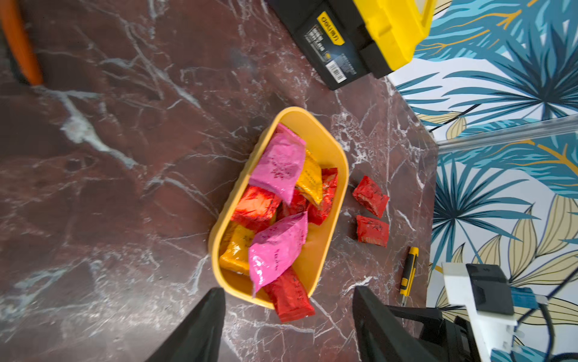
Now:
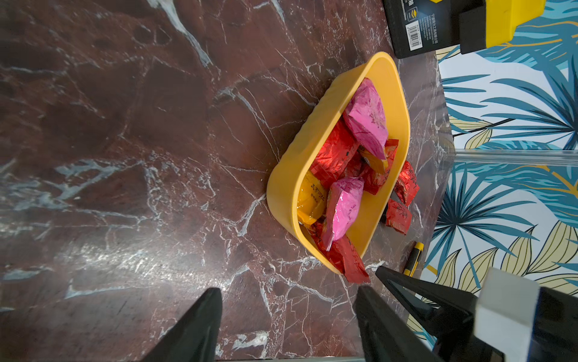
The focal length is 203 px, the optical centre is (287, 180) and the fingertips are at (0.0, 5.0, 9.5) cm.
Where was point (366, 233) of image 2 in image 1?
[316, 263]
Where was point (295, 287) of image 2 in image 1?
[263, 327]
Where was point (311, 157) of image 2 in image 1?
[226, 219]
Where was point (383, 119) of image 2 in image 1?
[298, 164]
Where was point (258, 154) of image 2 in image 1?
[196, 220]
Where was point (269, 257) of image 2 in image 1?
[227, 306]
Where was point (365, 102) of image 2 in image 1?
[267, 161]
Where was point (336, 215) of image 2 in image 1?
[256, 265]
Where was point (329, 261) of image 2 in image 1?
[270, 302]
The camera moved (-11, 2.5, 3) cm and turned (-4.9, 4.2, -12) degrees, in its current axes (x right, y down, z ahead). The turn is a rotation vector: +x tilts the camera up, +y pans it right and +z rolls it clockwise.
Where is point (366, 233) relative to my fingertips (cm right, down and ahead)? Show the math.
In image 1: (316, 263)
Lens distortion: small
With the camera's turn undone = (316, 263) rotated by (4.9, -4.2, 12) degrees = (285, 246)
Disparity in x = 285 - 366 = -81 px
Pixels from centre = 285 - 287 = -2 px
Depth = (focal length × move right - pixels from centre × move ahead) / disparity = (203 × (-11) - (-2) × 3) / (-81) = (-2233 - (-6)) / (-81) = -2227 / (-81) = 27.5 cm
Right of the camera ≈ 10.7 cm
Down from the camera ≈ 6.7 cm
Offset = (right, down, depth) - fingertips = (10.7, 6.7, 27.5) - (0.0, 5.0, 9.5) = (10.7, 1.7, 18.0) cm
Would closing now pinch that exact spot? no
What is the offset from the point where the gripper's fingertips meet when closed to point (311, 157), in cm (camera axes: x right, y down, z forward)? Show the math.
In image 1: (226, 219)
Lens distortion: small
With the camera's turn undone = (226, 219) rotated by (4.9, -4.2, 12) degrees = (205, 187)
Disparity in x = 205 - 311 = -106 px
Pixels from centre = 205 - 287 = -82 px
Depth = (focal length × move right - pixels from centre × move ahead) / disparity = (203 × (-11) - (-82) × 3) / (-106) = (-2233 - (-246)) / (-106) = -1987 / (-106) = 18.7 cm
Right of the camera = (x - centre x) × depth / focal length = (311 - 287) × 18.7 / 203 = 2.2 cm
Down from the camera = (y - centre y) × depth / focal length = (157 - 180) × 18.7 / 203 = -2.1 cm
Offset = (right, down, depth) - fingertips = (2.2, -2.1, 18.7) - (0.0, 5.0, 9.5) = (2.2, -7.1, 9.2) cm
Would closing now pinch that exact spot? no
